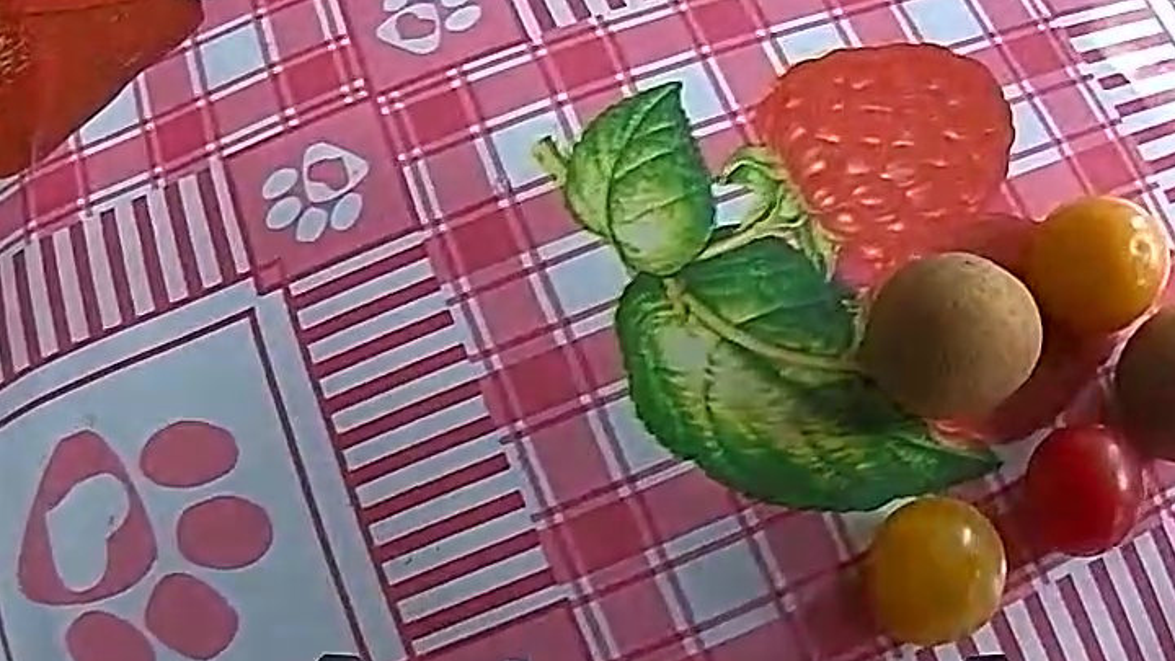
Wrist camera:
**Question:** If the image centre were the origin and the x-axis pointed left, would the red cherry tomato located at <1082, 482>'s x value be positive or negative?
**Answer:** negative

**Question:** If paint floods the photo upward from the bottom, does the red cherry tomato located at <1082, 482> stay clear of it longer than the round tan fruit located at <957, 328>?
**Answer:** no

